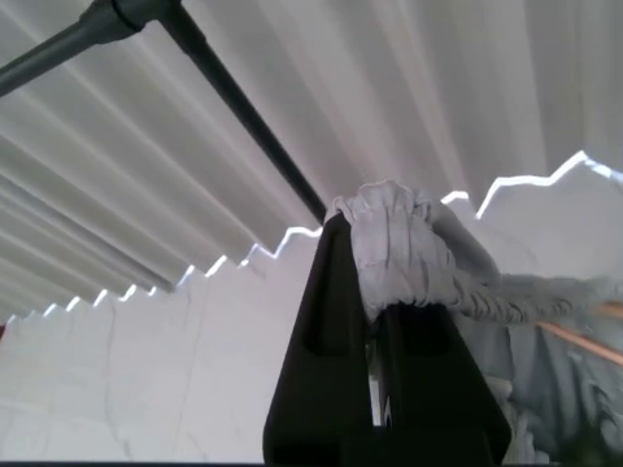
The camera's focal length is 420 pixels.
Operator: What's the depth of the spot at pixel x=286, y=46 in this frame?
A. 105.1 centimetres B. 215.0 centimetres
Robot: A. 105.1 centimetres
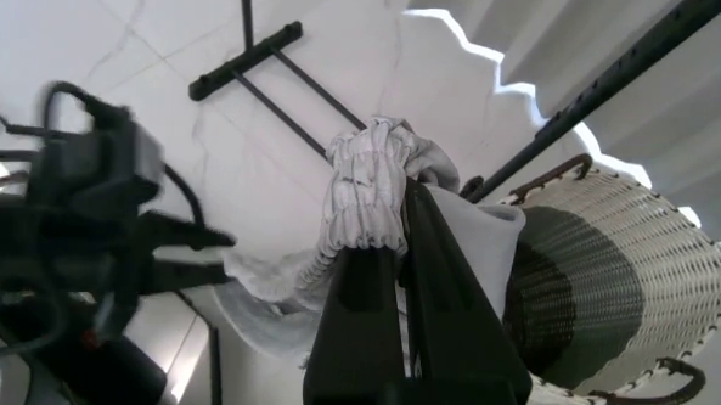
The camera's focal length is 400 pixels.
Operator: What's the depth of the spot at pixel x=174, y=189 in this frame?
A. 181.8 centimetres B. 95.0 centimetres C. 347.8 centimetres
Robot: B. 95.0 centimetres
